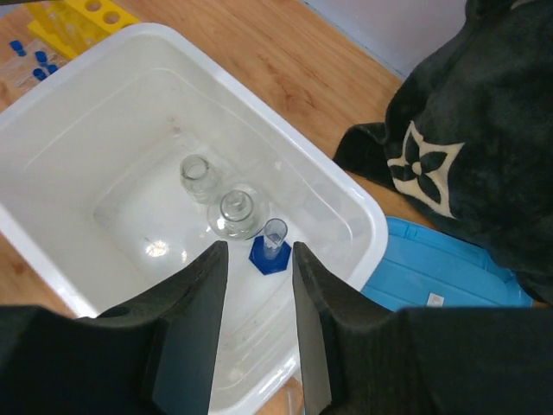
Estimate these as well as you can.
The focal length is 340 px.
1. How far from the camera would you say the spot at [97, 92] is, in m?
The camera is 0.340 metres from the spot at [97, 92].
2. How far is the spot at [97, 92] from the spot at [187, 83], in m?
Around 0.092 metres.
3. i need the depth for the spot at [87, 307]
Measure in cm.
25.3 centimetres or so.
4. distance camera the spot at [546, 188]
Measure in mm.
I'd estimate 299 millimetres.
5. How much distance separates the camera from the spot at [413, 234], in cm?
The spot at [413, 234] sits about 46.5 centimetres away.
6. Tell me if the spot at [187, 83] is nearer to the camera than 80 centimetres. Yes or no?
yes
